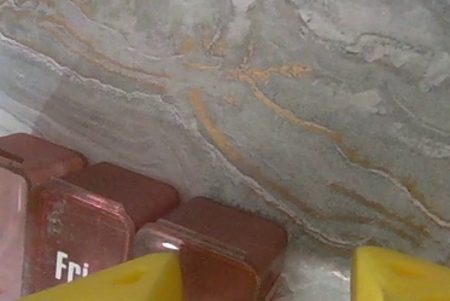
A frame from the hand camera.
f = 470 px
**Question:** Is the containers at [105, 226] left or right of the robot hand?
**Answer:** left

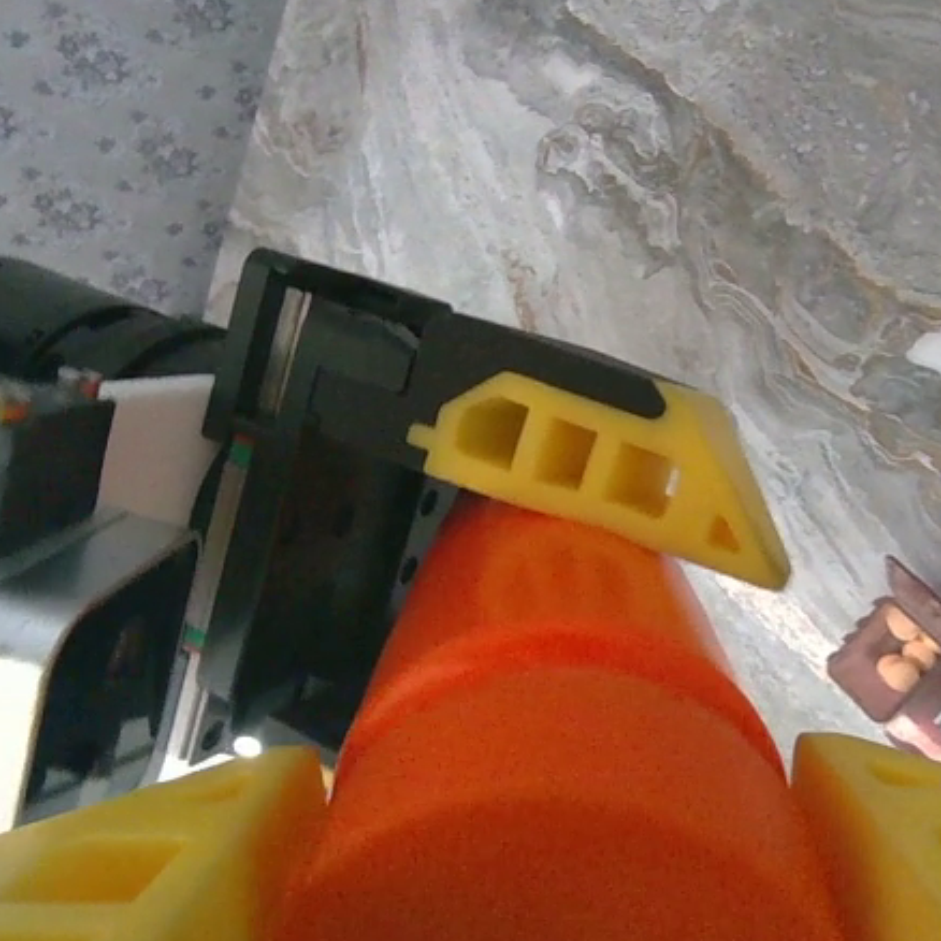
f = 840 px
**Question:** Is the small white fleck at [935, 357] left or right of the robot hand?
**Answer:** right

